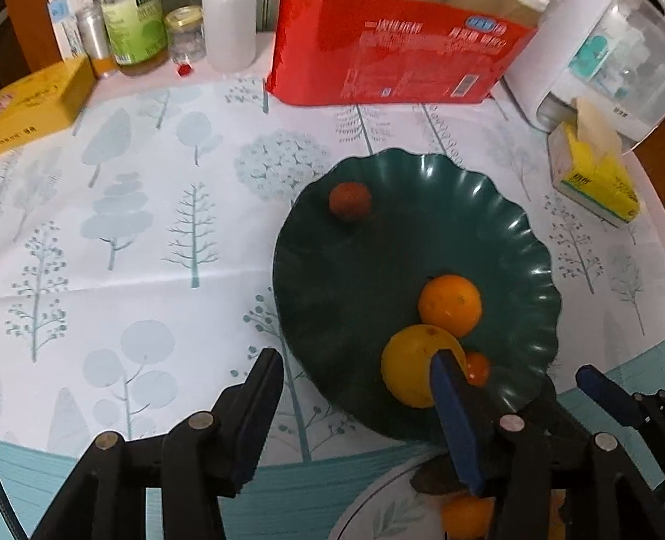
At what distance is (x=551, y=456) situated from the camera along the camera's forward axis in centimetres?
6.1

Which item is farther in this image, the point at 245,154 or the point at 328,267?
the point at 245,154

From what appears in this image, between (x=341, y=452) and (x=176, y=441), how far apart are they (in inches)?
6.56

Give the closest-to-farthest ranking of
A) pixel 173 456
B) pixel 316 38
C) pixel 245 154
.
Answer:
1. pixel 173 456
2. pixel 316 38
3. pixel 245 154

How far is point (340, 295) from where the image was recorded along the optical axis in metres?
0.244

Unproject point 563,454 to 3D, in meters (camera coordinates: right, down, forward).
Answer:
(0.058, 0.047, 0.061)

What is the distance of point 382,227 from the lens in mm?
272

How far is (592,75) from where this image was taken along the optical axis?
30.2 cm

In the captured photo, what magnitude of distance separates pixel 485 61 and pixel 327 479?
419mm

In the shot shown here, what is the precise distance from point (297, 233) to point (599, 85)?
16.96 inches

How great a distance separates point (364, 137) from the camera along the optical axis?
0.319 m

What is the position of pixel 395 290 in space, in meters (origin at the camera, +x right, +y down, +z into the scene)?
(0.048, 0.016, 0.252)

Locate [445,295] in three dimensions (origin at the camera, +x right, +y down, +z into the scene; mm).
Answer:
(76, 17, 216)

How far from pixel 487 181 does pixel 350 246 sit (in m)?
0.148

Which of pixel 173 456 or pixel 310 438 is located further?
pixel 310 438

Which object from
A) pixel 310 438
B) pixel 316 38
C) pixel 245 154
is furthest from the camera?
pixel 245 154

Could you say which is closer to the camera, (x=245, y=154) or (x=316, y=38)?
(x=316, y=38)

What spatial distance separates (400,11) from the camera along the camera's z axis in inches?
8.43

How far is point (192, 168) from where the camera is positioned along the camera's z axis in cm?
27.8

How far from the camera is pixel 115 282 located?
228mm

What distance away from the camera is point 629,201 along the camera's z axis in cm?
29.5

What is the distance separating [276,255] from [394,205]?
4.51 inches

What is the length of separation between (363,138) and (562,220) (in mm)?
245
